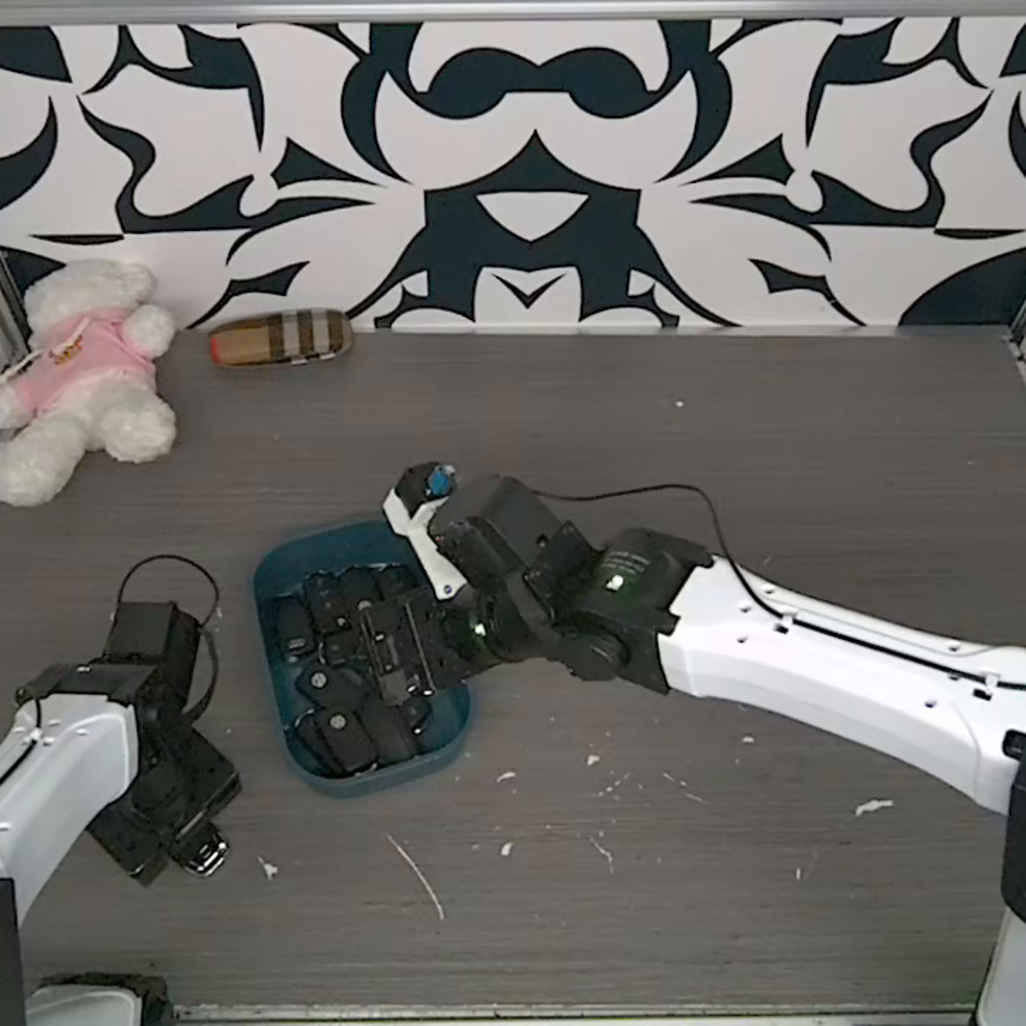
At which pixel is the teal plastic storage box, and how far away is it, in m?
(291, 555), 0.967 m
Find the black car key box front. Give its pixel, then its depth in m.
(327, 740), 0.891 m
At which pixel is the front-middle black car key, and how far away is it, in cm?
(296, 627), 96.2 cm
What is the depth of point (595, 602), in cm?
58.9
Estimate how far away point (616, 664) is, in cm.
57.9
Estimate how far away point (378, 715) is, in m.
0.917
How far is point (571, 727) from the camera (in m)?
0.928
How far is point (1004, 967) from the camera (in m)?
0.593
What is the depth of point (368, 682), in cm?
73.1
